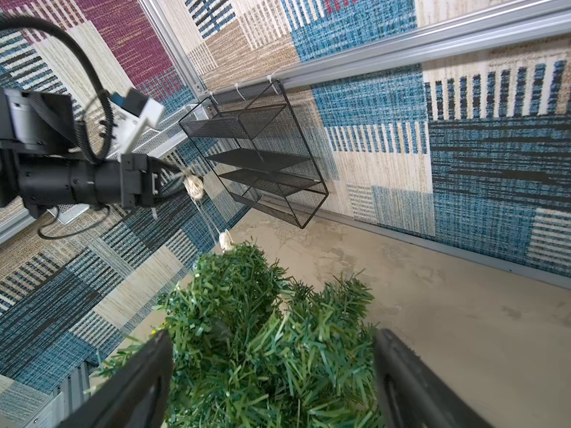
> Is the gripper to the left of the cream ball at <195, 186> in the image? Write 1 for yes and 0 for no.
0
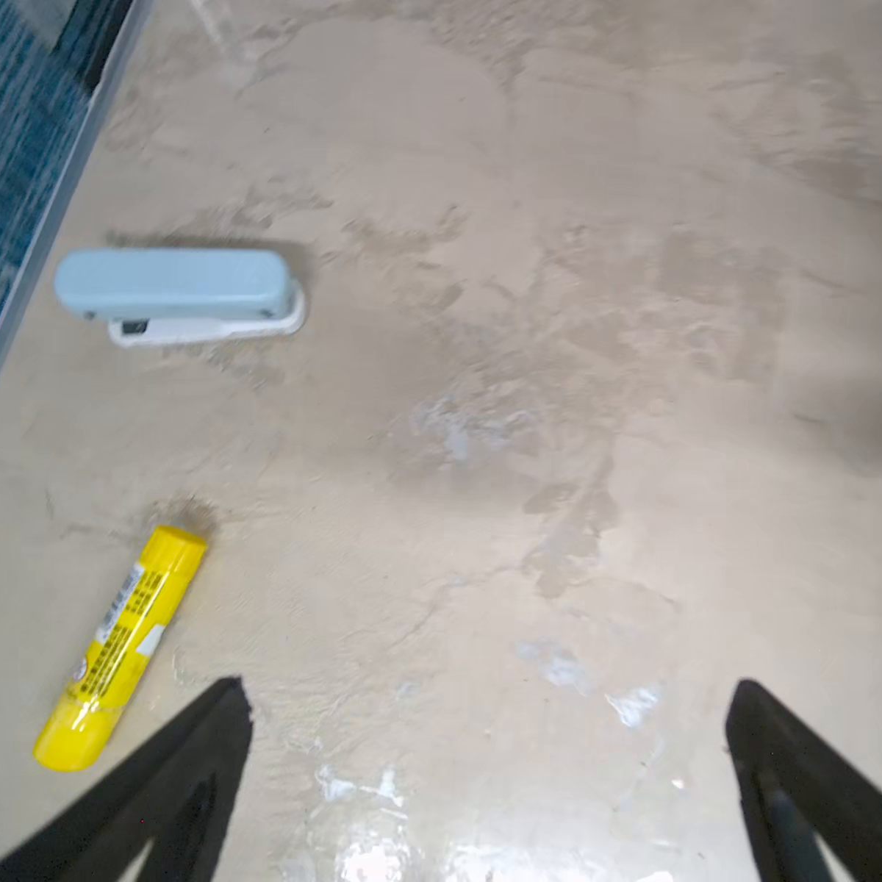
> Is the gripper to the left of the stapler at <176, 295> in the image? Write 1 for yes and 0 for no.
0
